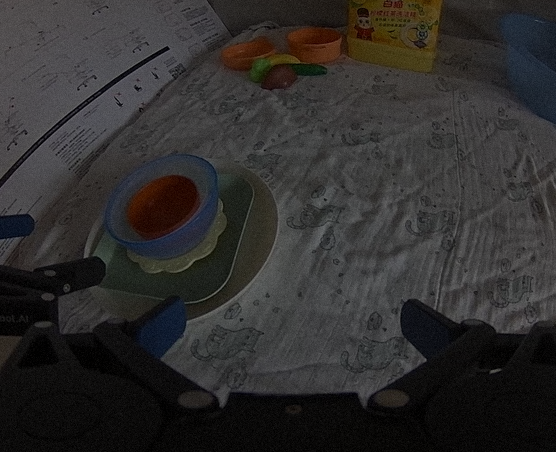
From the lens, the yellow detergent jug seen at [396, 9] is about 399 mm away.
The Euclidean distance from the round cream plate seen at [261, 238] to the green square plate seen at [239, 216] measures 36 mm.
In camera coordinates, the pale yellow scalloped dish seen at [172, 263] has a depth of 266 mm.
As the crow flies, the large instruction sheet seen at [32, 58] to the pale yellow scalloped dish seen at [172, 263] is 456 mm.
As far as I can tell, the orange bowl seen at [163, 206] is 285 mm from the camera.
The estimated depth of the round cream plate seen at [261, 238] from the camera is 268 mm.
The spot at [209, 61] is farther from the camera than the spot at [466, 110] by 159 mm.
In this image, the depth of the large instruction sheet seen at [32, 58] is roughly 387 mm.
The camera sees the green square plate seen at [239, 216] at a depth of 291 mm.
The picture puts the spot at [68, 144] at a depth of 426 mm.
